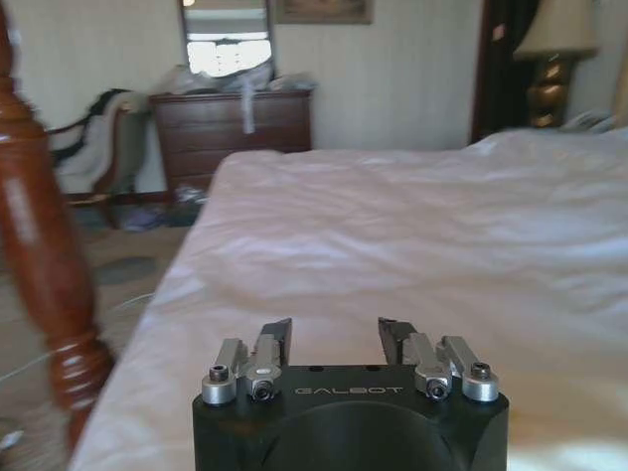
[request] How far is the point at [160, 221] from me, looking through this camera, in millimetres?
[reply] around 2872 millimetres
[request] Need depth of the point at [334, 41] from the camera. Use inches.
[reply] around 130.1 inches
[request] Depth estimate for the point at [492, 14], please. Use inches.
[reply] around 129.9 inches
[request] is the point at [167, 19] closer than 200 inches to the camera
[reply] yes
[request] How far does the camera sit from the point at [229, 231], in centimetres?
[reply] around 71.1 centimetres
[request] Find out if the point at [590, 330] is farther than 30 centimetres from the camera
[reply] yes
